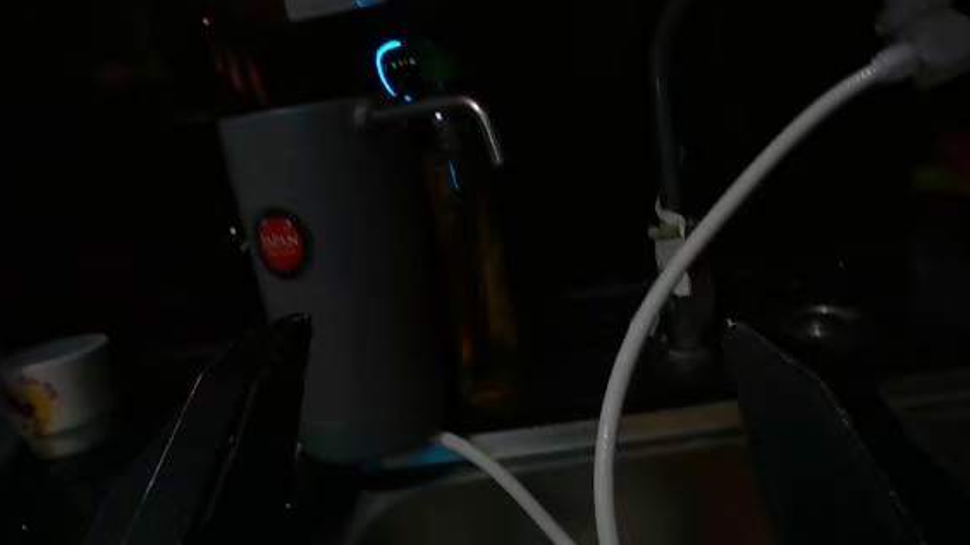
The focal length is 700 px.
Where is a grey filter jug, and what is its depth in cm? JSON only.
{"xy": [322, 172], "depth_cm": 42.8}
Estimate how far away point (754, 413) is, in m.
0.099
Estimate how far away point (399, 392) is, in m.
0.472
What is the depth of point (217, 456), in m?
0.071
